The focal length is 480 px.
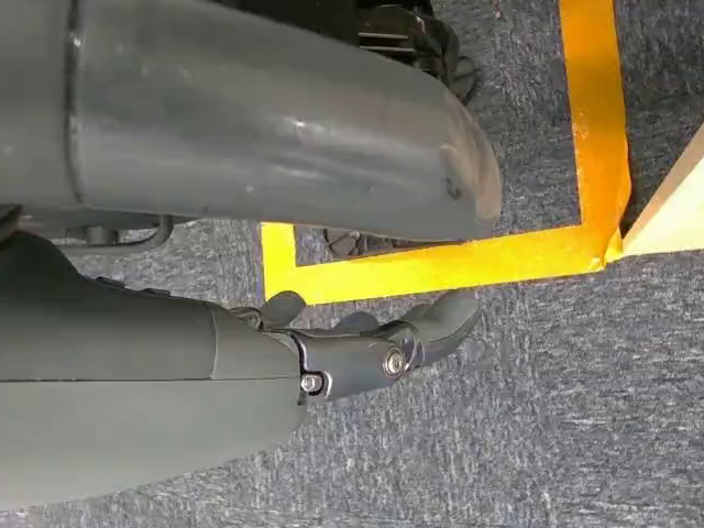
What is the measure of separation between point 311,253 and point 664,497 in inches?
20.77

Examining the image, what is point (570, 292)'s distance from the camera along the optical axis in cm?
57.2

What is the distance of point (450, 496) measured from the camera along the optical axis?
60.7cm

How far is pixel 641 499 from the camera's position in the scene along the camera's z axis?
20.61 inches

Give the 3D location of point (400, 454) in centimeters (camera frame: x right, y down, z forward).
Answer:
(6.6, 25.7, 63.8)

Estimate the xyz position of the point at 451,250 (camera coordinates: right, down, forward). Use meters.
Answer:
(0.132, -0.018, 0.636)

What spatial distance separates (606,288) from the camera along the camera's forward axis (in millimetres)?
556

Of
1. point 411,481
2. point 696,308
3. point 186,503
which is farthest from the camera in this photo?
point 186,503

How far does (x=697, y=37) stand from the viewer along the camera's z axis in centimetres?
54.1

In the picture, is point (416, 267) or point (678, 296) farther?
point (416, 267)

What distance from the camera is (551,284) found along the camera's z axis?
58.1 centimetres

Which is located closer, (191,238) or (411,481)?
(411,481)

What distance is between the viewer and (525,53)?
2.018ft

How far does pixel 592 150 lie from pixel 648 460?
363 millimetres

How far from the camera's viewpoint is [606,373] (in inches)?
21.58

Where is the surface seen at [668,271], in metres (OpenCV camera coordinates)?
(0.356, 0.008, 0.532)

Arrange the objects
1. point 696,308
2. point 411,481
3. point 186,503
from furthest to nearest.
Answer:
point 186,503
point 411,481
point 696,308

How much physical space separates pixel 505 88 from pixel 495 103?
0.023 meters

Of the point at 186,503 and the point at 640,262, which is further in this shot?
the point at 186,503

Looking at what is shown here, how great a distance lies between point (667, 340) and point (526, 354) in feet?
0.496

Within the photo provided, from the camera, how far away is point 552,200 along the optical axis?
23.19 inches

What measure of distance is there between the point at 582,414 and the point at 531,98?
1.293ft

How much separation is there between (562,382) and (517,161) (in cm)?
28.0
